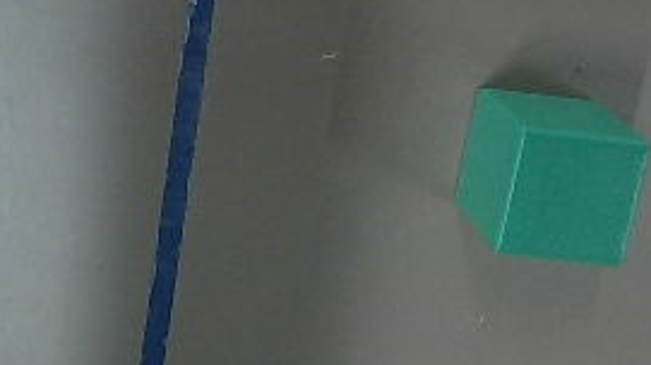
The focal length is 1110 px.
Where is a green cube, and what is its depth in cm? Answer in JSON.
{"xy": [553, 174], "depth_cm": 39.5}
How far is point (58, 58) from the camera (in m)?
0.43
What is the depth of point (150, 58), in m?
0.43
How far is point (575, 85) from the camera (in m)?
0.44
